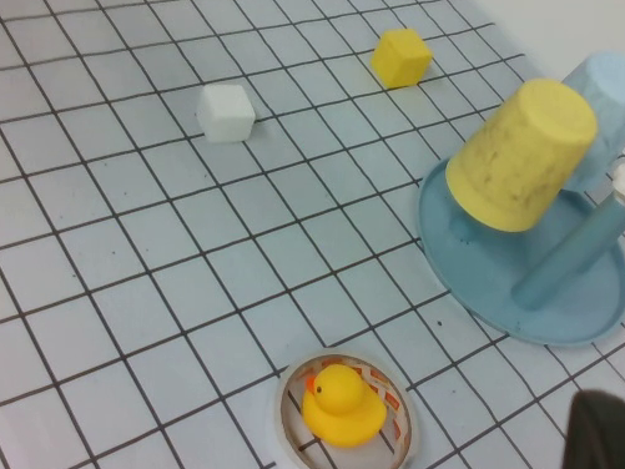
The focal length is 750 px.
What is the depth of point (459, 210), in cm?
59.1
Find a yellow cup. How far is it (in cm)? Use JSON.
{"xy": [505, 177], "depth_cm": 48.6}
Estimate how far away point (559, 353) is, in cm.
54.9
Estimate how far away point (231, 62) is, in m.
0.62
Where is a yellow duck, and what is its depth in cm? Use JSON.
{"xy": [344, 412], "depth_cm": 43.0}
